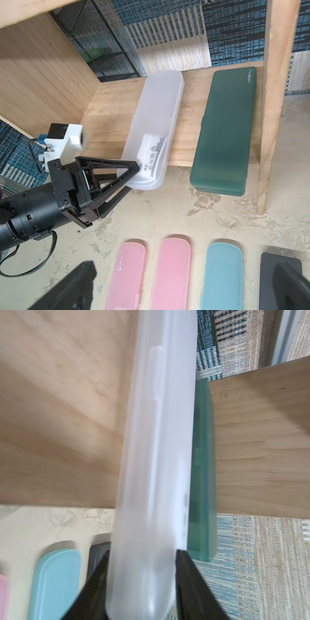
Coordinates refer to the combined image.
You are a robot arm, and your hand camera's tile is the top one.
Q: The dark green case at (226, 131) — how far ahead of the fingertips along the approach axis?
A. 0.312 metres B. 0.197 metres C. 0.125 metres
A: B.
Q: What's the along-axis gap between the gripper tips and the frosted case at (159, 116)?
A. 0.910 metres B. 0.494 metres C. 0.268 metres D. 1.677 metres
A: C.
Q: For alignment with the dark green case at (226, 131), is a left correction of the hand required?
A. Yes B. No
A: B.
Q: How should I move, left or right, to get my gripper in line with the frosted case at (159, 116)?
A. right B. left
A: B.
Q: Tell me the up/down offset of the dark green case at (226, 131) relative to the end effector's line of sight in the wrist image. Report lengths in m.
A: 0.010 metres up
